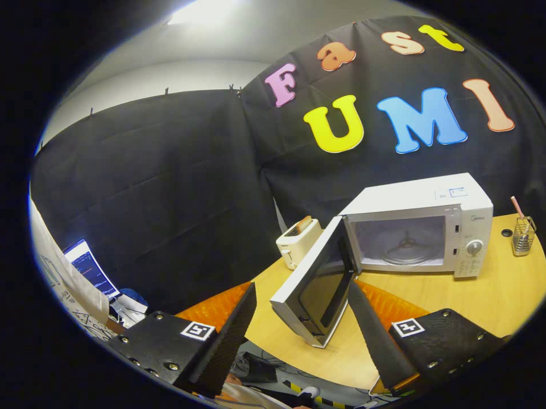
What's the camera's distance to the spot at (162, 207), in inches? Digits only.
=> 33.1
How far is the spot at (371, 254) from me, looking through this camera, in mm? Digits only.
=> 502
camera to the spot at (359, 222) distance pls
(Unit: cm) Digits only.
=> 48.7
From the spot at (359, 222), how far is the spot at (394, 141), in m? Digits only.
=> 0.508
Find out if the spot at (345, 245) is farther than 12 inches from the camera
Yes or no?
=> Yes.
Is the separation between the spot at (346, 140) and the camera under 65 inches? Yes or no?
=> Yes.
